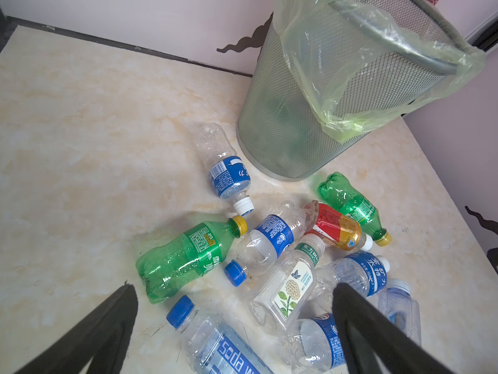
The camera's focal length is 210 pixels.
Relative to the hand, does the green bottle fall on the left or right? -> Left!
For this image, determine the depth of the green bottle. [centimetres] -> 26.6 centimeters, roughly.
